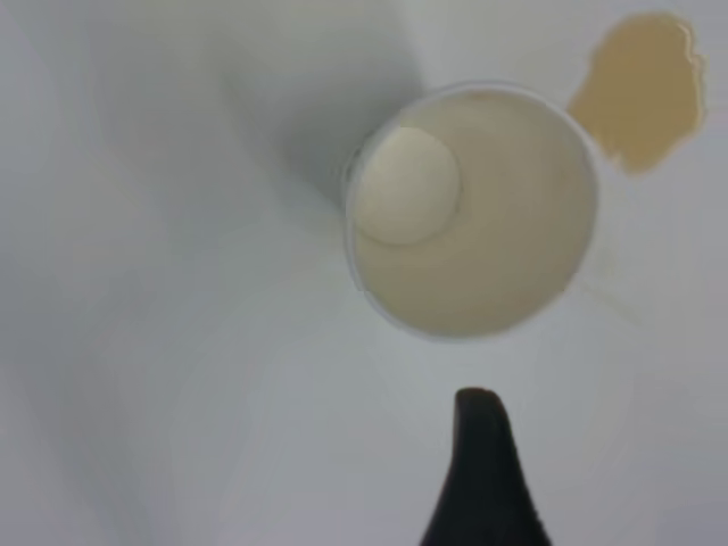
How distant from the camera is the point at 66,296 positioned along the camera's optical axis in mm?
339

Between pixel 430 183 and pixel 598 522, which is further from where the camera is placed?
pixel 598 522

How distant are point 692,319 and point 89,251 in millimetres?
330

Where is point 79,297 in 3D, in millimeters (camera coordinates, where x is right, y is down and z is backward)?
(-142, 8, -340)

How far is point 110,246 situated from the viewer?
33.7 cm

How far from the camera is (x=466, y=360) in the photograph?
1.266 ft

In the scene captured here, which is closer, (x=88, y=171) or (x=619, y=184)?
(x=88, y=171)

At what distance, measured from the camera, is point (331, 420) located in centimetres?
37.9

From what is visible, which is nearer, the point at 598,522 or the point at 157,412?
the point at 157,412

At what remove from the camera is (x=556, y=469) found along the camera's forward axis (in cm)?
41.3

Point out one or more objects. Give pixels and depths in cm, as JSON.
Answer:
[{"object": "tea stain", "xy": [639, 89], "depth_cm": 36.5}]

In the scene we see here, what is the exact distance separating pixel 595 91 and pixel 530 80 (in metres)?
0.04

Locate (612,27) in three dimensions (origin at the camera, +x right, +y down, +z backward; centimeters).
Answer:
(12.1, -12.8, -35.4)

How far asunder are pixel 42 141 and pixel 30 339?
9.6 centimetres

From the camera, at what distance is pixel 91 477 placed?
36.2cm

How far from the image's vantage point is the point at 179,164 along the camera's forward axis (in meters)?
0.33

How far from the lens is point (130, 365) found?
0.35 metres

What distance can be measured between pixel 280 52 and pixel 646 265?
0.752 ft
